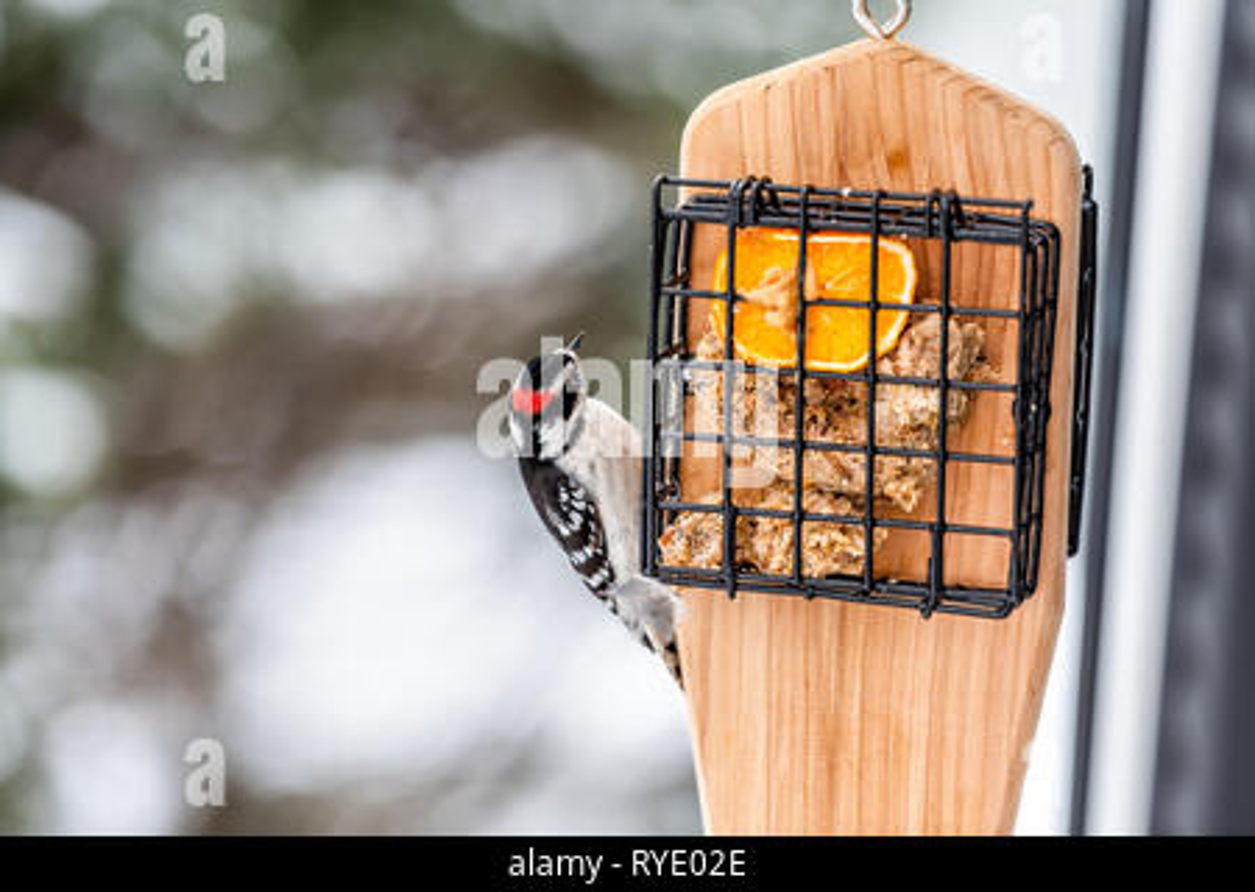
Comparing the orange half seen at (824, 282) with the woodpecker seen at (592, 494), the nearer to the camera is the orange half.
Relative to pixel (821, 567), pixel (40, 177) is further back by 27.9 centimetres.
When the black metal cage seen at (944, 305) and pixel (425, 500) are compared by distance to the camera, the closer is the black metal cage seen at (944, 305).
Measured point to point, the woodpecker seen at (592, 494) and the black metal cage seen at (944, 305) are 22.5 centimetres apart.
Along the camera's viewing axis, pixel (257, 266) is 92.2 centimetres out.
